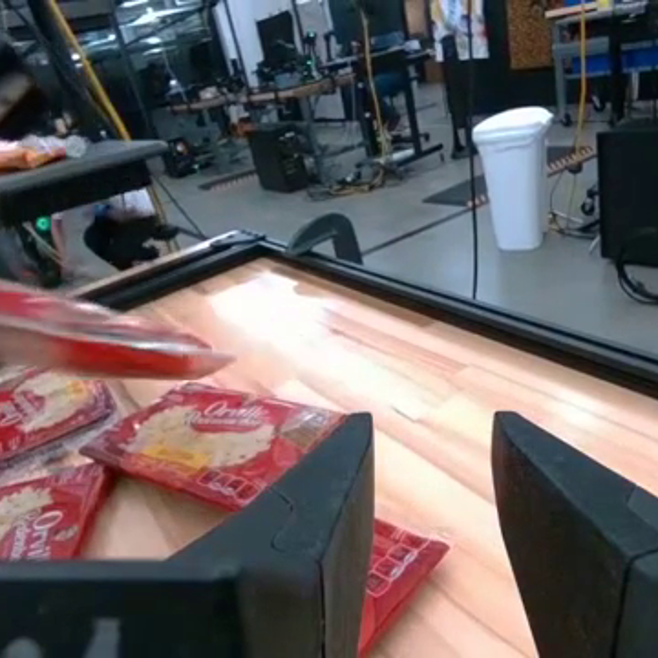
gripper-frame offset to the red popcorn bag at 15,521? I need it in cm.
Left: 24.3 centimetres, down: 18.5 centimetres, forward: 20.6 centimetres.

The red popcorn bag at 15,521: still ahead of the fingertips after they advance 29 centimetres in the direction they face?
No.

